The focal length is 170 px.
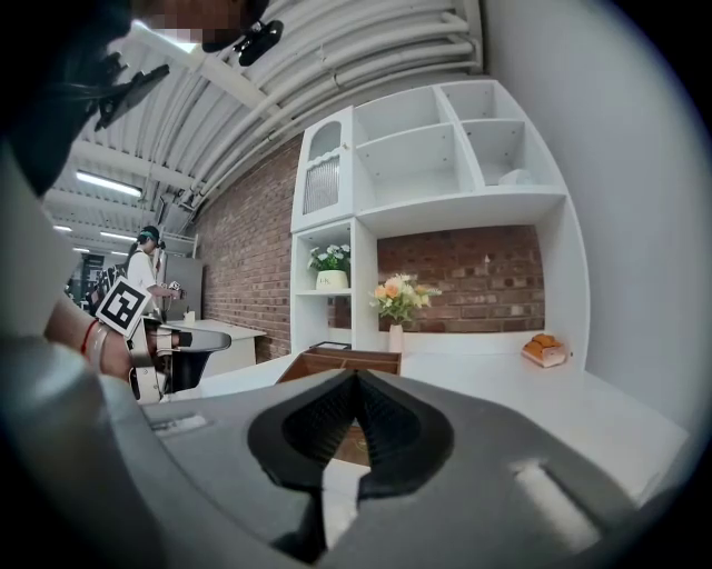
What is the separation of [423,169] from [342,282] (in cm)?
65.4

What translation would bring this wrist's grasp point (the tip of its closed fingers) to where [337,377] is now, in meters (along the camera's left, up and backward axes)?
(0.005, -0.005, 0.010)

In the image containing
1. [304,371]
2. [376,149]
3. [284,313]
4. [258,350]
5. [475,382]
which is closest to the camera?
[304,371]

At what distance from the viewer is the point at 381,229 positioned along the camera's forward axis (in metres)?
0.657

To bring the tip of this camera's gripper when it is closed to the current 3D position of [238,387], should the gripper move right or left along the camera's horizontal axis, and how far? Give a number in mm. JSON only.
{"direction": "left", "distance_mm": 301}

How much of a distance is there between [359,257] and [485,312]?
1.909 feet

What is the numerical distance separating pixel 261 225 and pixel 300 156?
2.681 feet

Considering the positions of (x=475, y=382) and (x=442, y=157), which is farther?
(x=442, y=157)

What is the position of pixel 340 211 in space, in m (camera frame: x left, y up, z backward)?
(0.056, 0.254, -0.553)

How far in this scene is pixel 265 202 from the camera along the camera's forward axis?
1320 mm

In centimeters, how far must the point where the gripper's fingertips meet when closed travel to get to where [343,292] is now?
44.5

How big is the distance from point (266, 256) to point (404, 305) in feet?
3.828

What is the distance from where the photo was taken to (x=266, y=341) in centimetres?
116.2

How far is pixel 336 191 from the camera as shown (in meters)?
0.577

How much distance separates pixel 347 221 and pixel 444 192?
1.533ft

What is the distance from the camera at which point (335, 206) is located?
568 millimetres

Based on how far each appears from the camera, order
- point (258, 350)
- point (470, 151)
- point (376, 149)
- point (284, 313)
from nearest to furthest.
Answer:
1. point (470, 151)
2. point (376, 149)
3. point (284, 313)
4. point (258, 350)

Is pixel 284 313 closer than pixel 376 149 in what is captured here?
No

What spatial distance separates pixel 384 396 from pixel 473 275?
29.71 inches

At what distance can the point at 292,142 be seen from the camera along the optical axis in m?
1.289

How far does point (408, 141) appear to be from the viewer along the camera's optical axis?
525 millimetres

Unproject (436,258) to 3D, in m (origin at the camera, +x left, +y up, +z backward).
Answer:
(-0.361, 0.119, -0.715)

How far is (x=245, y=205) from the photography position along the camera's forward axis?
148.7 centimetres

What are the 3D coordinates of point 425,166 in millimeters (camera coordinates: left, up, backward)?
(-315, 547, -647)

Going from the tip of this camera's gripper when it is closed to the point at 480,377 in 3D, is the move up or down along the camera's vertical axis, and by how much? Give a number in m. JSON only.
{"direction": "down", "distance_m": 0.200}

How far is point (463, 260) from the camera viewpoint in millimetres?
665

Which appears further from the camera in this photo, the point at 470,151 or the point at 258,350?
the point at 258,350
